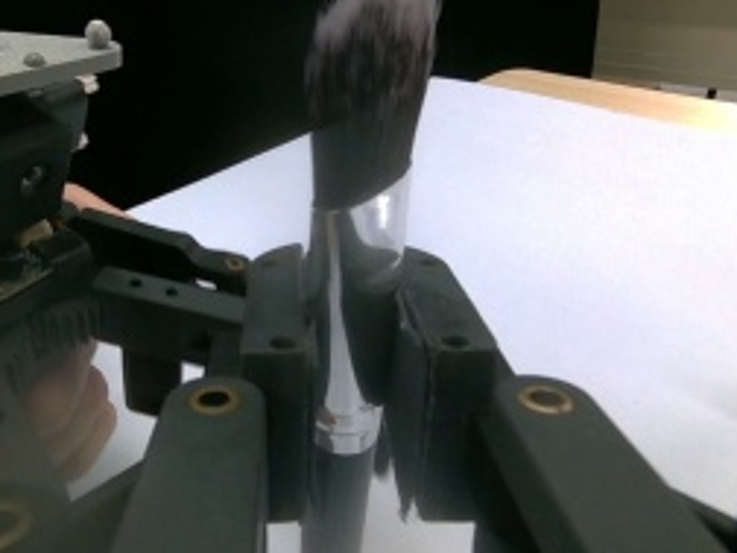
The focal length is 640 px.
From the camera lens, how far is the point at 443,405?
0.078 meters

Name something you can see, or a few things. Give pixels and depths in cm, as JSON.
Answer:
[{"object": "makeup brush", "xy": [358, 130], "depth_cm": 7.7}]

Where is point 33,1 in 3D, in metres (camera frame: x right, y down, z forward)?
(-0.373, -0.308, 0.658)

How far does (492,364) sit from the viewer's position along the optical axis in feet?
0.254

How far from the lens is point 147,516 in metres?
0.051

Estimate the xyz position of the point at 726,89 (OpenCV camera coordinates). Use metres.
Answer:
(0.790, -0.419, 1.510)

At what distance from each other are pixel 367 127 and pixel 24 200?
0.110 meters

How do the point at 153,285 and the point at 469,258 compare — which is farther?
the point at 469,258

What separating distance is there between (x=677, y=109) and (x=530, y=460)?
1.753 ft

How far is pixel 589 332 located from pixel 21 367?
0.239 m

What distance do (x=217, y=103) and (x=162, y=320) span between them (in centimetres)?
74.8

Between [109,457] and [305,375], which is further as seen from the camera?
[109,457]

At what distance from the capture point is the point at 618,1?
1574 millimetres

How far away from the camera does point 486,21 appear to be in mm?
1132

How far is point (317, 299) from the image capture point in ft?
0.282

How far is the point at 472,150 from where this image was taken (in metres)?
0.470

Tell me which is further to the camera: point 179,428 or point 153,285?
point 153,285

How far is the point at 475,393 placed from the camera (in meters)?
0.078
